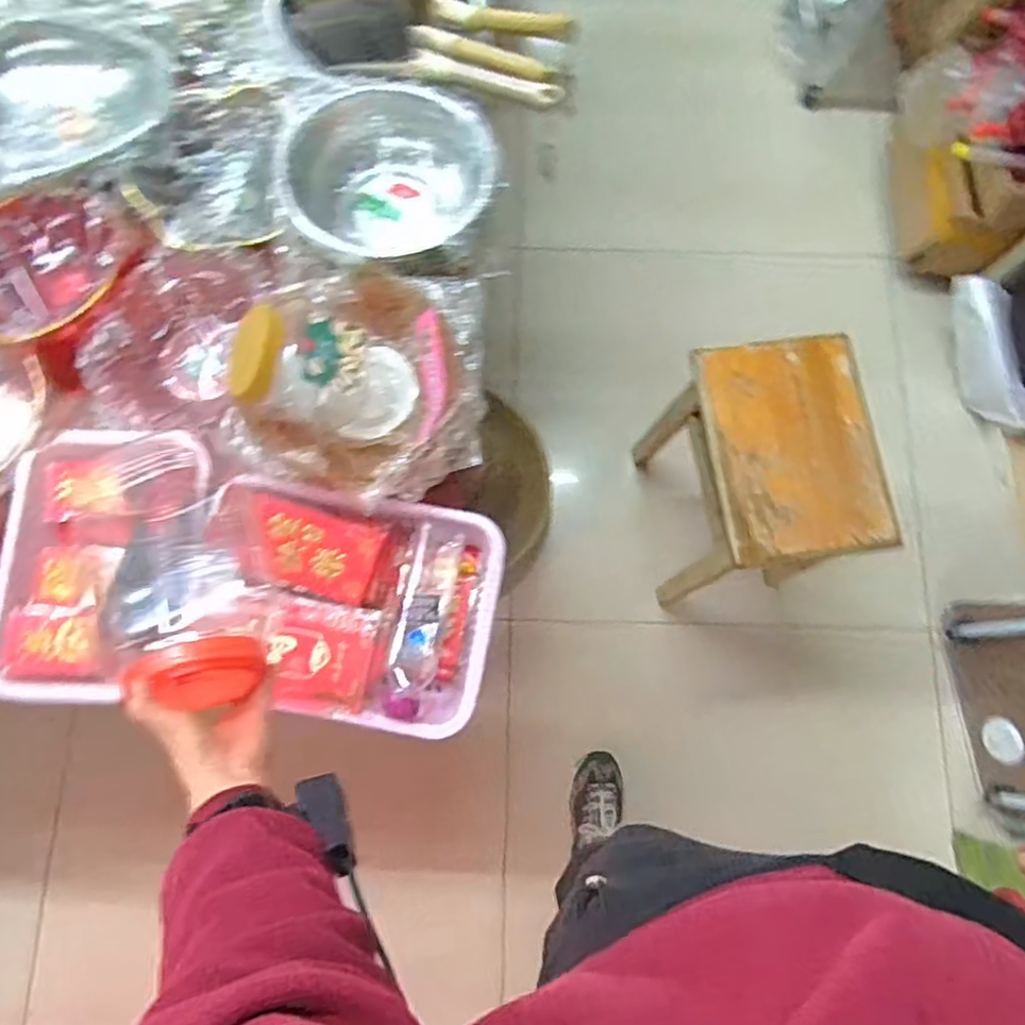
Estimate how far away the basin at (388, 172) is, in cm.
91.8
